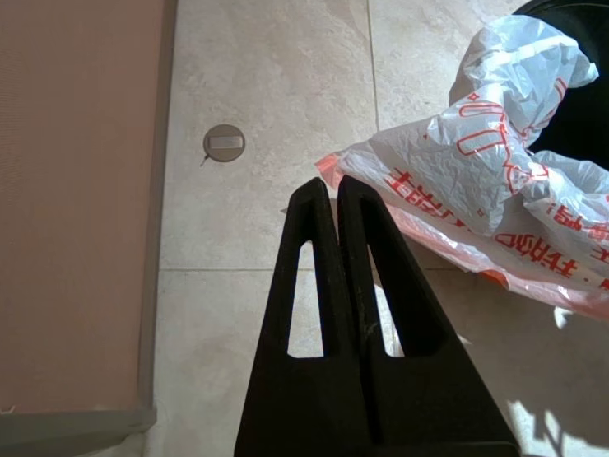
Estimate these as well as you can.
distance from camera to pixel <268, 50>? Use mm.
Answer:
829
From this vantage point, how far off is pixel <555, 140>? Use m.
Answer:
0.664
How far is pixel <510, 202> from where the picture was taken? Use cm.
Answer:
47.7
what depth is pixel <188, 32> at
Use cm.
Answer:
82.4
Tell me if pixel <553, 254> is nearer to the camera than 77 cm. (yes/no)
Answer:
yes
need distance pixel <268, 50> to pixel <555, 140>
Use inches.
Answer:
17.1
